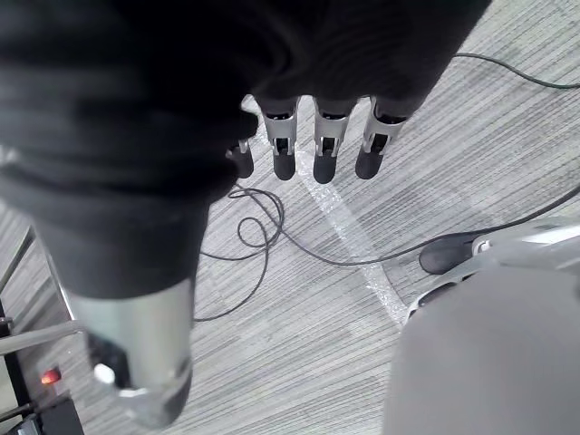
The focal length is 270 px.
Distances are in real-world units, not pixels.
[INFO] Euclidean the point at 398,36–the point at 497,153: 22.1in
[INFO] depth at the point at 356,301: 23.8in
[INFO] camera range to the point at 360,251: 23.5in
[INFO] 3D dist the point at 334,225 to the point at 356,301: 6.9in
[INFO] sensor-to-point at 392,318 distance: 22.6in
